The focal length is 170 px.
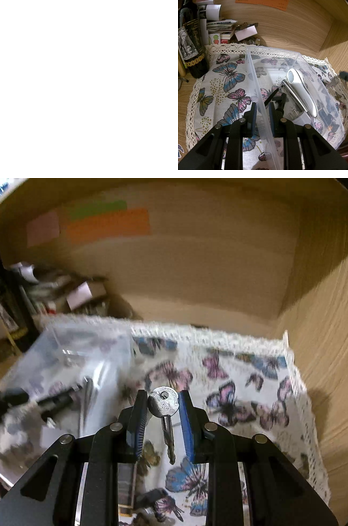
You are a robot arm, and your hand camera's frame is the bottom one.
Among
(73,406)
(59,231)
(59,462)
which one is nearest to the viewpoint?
(59,462)

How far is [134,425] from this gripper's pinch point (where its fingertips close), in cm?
5.3

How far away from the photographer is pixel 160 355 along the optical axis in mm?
298

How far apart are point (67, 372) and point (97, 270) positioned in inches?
9.67

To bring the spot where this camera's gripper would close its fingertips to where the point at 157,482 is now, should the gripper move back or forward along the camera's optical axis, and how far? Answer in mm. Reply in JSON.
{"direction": "forward", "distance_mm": 19}

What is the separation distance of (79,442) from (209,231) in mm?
354

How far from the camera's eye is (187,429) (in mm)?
80

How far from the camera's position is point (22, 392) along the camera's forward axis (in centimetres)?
15.1

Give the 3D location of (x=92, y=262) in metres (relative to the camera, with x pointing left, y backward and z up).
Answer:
(0.189, -0.316, 0.216)

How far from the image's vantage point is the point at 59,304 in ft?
0.97

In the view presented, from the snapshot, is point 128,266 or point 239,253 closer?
point 239,253

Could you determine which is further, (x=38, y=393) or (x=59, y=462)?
(x=38, y=393)

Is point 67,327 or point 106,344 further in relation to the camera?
point 106,344

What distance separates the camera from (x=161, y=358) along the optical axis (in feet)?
0.96

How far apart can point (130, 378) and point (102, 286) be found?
24.1 cm

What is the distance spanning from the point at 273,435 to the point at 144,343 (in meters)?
0.28

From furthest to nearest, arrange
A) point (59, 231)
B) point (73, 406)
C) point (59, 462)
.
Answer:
point (59, 231)
point (73, 406)
point (59, 462)

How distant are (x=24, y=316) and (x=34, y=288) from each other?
0.07m

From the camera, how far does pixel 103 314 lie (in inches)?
13.16

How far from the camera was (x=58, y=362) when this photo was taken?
0.867 feet

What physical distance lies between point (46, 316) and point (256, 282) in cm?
48.0

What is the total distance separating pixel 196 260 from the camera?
298 millimetres

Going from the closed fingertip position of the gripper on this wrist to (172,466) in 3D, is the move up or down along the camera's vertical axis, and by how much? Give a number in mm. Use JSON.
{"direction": "down", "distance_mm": 98}

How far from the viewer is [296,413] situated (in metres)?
0.21

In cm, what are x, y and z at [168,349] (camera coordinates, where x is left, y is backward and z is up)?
(1.0, -30.9, 0.4)

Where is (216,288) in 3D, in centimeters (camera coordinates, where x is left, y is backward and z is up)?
(-9.4, -33.1, 13.8)

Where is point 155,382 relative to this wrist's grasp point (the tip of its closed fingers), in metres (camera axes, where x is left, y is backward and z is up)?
(0.020, -0.126, -0.008)
